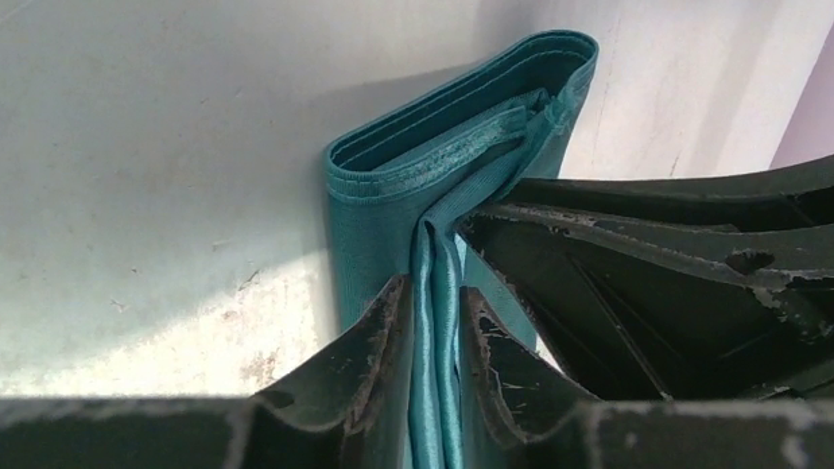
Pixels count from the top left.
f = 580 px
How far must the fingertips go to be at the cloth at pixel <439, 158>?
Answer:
about 36mm
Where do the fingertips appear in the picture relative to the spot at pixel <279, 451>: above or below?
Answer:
above
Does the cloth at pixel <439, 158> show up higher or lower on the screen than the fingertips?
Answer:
higher
